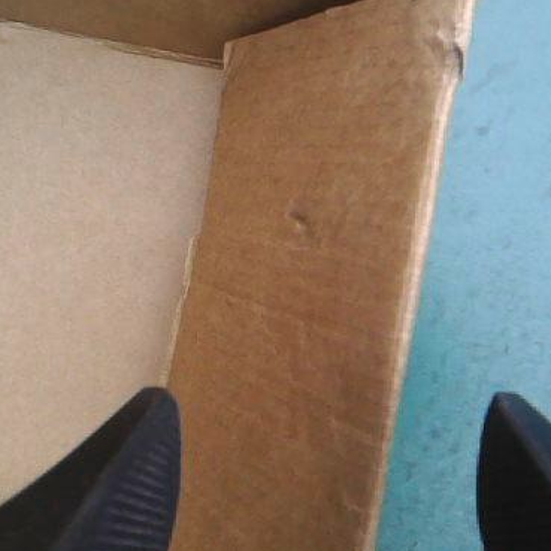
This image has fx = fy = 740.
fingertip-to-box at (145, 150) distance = 160 mm.
